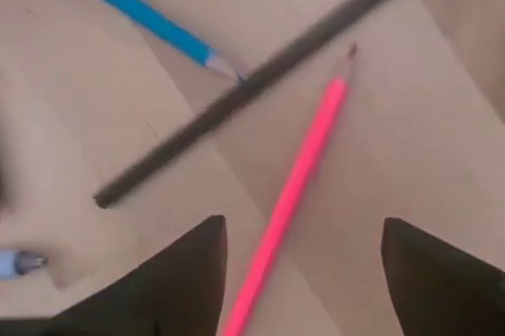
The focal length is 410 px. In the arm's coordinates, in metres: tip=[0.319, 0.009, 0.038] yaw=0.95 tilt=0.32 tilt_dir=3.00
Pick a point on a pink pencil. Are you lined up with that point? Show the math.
Pink pencil: pixel (291, 199)
Where the gripper would land: (319, 212)
Offset right in the image: about -0.010 m
Offset up in the image: about 0.006 m
Image right, in the arm's axes = (cos(yaw), sin(yaw)) = (cos(0.95), sin(0.95)) = (0.582, 0.813)
Image up, in the arm's axes = (-sin(yaw), cos(yaw)) = (-0.813, 0.582)
Move = offset right * image right + offset up * image up = -0.010 * (0.582, 0.813) + 0.006 * (-0.813, 0.582) = (-0.011, -0.005) m
Goal = tip + move = (0.319, 0.009) + (-0.011, -0.005) = (0.308, 0.004) m
Length of the move = sqrt((-0.011)^2 + (-0.005)^2) = 0.012 m
Lined up (within 0.02 m)? 0.012 < 0.02, so yes
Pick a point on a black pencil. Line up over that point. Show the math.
Black pencil: pixel (272, 73)
Where the gripper would land: (319, 212)
Offset right in the image: about -0.018 m
Offset up in the image: about 0.052 m
Image right, in the arm's axes = (cos(yaw), sin(yaw)) = (cos(0.95), sin(0.95)) = (0.582, 0.813)
Image up, in the arm's axes = (-sin(yaw), cos(yaw)) = (-0.813, 0.582)
Move = offset right * image right + offset up * image up = -0.018 * (0.582, 0.813) + 0.052 * (-0.813, 0.582) = (-0.053, 0.016) m
Goal = tip + move = (0.319, 0.009) + (-0.053, 0.016) = (0.266, 0.025) m
Length of the move = sqrt((-0.053)^2 + 0.016^2) = 0.055 m
Lined up to begin with (within 0.02 m)? 0.055 >= 0.02, so no
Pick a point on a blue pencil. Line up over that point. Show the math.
Blue pencil: pixel (127, 4)
Where the gripper would land: (319, 212)
Offset right in the image: about -0.073 m
Offset up in the image: about 0.079 m
Image right, in the arm's axes = (cos(yaw), sin(yaw)) = (cos(0.95), sin(0.95)) = (0.582, 0.813)
Image up, in the arm's axes = (-sin(yaw), cos(yaw)) = (-0.813, 0.582)
Move = offset right * image right + offset up * image up = -0.073 * (0.582, 0.813) + 0.079 * (-0.813, 0.582) = (-0.107, -0.013) m
Goal = tip + move = (0.319, 0.009) + (-0.107, -0.013) = (0.212, -0.004) m
Length of the move = sqrt((-0.107)^2 + (-0.013)^2) = 0.108 m
Lined up to begin with (within 0.02 m)? 0.108 >= 0.02, so no
